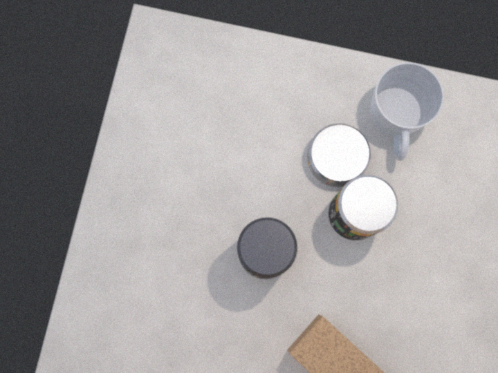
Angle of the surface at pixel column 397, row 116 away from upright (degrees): 90°
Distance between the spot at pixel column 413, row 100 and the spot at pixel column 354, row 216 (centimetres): 23.3 cm
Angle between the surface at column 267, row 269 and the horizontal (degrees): 0°
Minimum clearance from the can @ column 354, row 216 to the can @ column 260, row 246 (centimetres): 6.2 cm
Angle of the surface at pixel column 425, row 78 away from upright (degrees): 5°
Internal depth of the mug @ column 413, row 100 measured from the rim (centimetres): 7.9 cm
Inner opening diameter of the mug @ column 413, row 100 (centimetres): 8.5 cm
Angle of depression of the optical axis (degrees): 81°
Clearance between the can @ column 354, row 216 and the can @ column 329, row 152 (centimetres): 0.4 cm
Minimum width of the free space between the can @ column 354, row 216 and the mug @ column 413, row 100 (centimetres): 5.0 cm
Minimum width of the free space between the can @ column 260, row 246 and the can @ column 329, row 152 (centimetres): 8.9 cm
